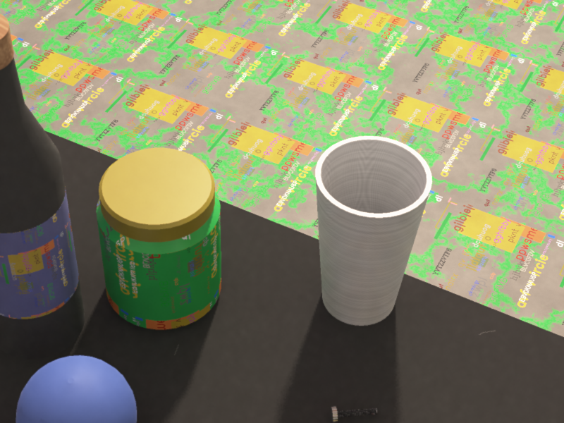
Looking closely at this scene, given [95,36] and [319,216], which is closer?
[319,216]

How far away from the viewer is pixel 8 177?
0.594m

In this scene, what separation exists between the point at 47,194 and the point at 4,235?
3.3 centimetres

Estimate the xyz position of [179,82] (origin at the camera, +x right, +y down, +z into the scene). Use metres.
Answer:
(-0.191, -0.240, 2.096)

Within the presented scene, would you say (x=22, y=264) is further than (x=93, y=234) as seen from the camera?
No

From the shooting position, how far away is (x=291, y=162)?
6.415ft

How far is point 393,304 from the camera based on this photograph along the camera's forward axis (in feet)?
2.389

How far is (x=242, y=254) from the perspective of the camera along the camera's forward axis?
764mm

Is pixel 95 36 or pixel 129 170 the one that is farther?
pixel 95 36

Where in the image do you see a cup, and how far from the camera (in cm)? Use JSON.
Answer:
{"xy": [364, 239], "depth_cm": 65.4}

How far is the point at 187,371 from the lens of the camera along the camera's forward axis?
0.696 meters

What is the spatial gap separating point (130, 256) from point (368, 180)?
0.510ft

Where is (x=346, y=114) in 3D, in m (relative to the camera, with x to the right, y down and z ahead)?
(0.117, -0.176, 2.047)

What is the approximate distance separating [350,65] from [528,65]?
1.131 ft

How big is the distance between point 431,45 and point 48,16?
0.756 metres

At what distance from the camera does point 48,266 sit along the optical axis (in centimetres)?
64.7

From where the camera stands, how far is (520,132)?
2.027 meters

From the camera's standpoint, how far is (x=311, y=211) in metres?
1.874
